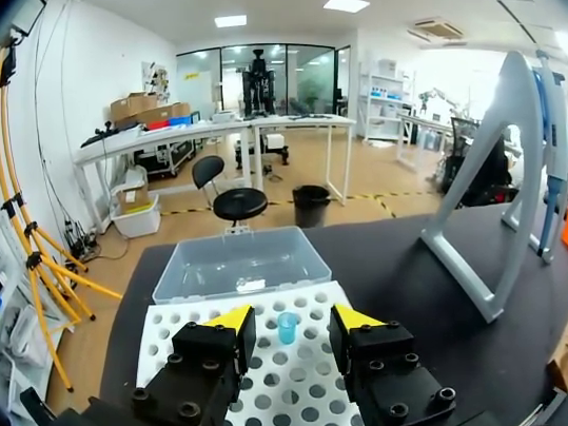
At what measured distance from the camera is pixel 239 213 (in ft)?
3.832

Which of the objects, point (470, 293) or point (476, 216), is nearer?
point (470, 293)

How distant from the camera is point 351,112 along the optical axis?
14.561ft

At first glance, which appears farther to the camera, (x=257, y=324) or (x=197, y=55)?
(x=197, y=55)

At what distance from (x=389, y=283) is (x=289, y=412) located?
0.184 m

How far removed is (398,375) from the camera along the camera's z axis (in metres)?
0.052

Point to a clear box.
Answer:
(241,263)

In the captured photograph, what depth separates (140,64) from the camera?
99.65 inches

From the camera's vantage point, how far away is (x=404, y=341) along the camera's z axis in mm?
64

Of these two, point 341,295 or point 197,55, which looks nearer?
point 341,295

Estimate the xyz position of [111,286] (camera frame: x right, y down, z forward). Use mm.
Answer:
(-1155, 467, 1099)

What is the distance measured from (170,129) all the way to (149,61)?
9.974ft

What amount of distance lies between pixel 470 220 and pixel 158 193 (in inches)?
84.61

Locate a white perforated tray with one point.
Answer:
[312, 386]

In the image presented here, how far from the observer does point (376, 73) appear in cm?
366.0

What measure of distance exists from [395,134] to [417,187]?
94.17 inches

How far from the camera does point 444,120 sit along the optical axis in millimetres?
2695

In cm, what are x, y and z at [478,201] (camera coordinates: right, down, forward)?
(115.0, -8.3, 95.3)

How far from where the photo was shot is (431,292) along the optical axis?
7.71 inches
